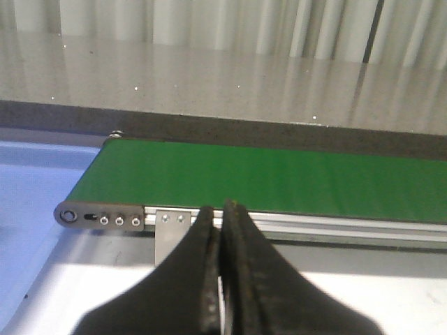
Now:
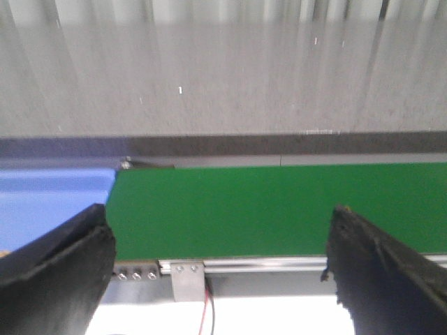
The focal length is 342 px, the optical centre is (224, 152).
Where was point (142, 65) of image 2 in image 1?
[139, 68]
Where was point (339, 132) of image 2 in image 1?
[327, 126]
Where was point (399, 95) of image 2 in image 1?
[383, 109]
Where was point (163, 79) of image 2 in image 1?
[159, 77]
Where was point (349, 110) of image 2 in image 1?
[337, 113]
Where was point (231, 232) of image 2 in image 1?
[220, 191]
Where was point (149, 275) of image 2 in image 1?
[133, 221]
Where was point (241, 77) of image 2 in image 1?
[234, 84]
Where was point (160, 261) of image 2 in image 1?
[146, 208]
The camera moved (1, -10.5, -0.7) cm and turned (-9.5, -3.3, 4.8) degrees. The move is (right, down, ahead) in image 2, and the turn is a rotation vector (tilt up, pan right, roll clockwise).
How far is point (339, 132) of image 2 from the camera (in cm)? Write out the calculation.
In image 1: (327, 126)
Lens distortion: small
With the camera's turn undone = (327, 126) rotated by (9.5, 3.3, -4.8) degrees = (347, 57)
Shift in y = 57 − 132 = -75 px
Pixels from centre = 57 − 152 = -95 px
Depth = (focal length × move down − pixels from centre × move ahead) / shift = (342 × (-10.5) − (-95) × (-0.7)) / (-75) = (-3591 − 66.5) / (-75) = -3657.5 / (-75) = 48.8 cm
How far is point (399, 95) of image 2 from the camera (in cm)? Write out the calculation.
In image 1: (383, 109)
Lens distortion: small
With the camera's turn undone = (383, 109) rotated by (9.5, 3.3, -4.8) degrees = (408, 32)
Shift in y = 32 − 95 = -63 px
Pixels from centre = 32 − 152 = -120 px
Depth = (focal length × move down − pixels from centre × move ahead) / shift = (342 × (-10.5) − (-120) × (-0.7)) / (-63) = (-3591 − 84) / (-63) = -3675 / (-63) = 58.3 cm
